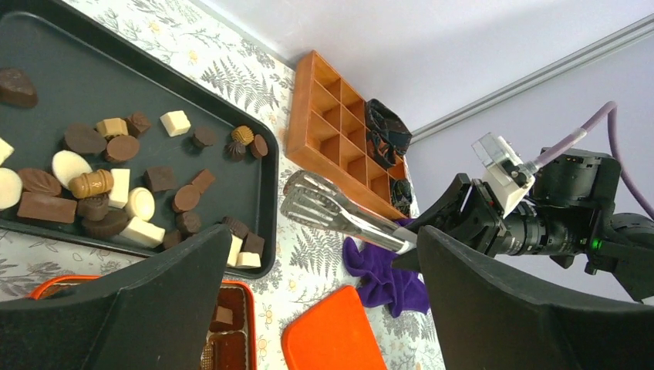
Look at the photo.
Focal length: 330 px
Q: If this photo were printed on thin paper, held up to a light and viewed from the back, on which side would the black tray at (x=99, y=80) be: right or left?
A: right
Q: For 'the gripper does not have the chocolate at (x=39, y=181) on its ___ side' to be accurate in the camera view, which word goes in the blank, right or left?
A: right
